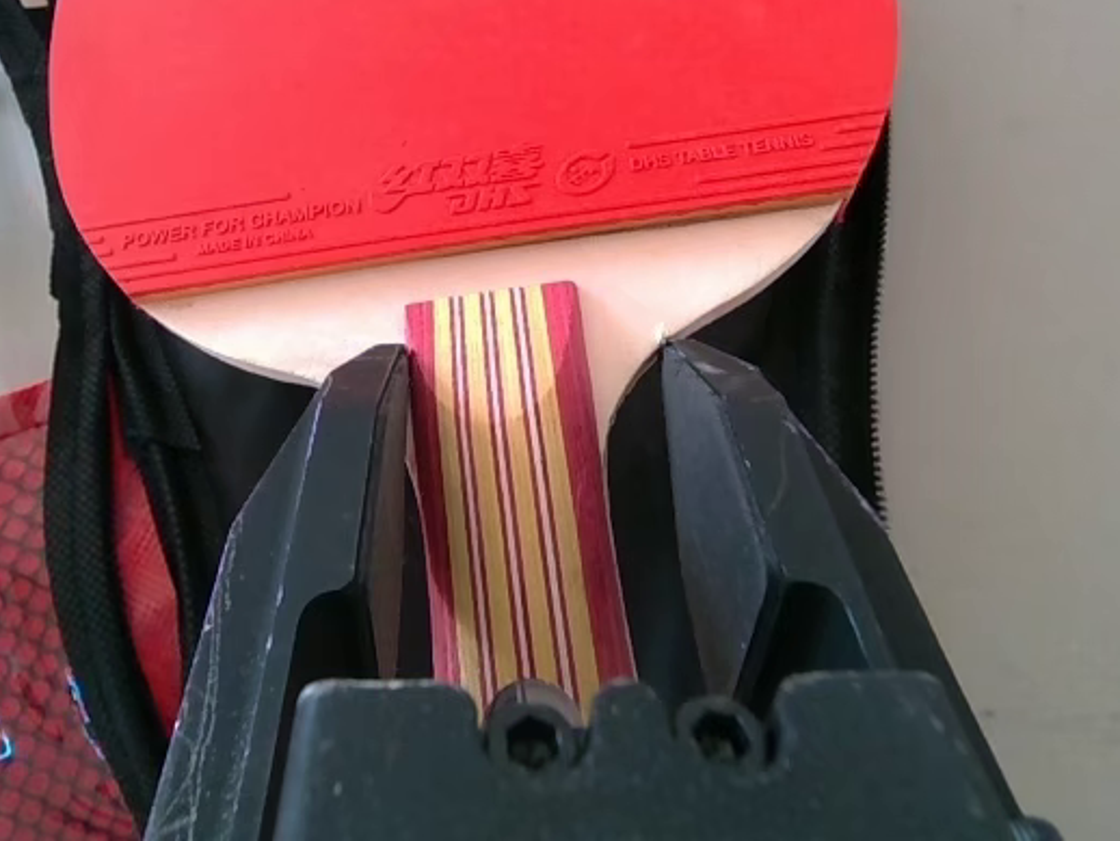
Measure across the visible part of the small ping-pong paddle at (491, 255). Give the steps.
True size ≈ 11.8 cm
Edges: (96, 255), (798, 255)
Apparent size = 798 - 96 = 702 px
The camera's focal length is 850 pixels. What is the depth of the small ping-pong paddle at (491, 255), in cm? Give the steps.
Distance = focal length * true size / apparent size = 850 * 11.8 / 702 = 14.3 cm
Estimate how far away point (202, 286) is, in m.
0.144
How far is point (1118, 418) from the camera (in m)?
0.161
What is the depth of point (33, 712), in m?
0.165
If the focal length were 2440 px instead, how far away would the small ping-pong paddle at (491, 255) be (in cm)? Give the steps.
Distance = focal length * true size / apparent size = 2440 * 11.8 / 702 = 41.0 cm
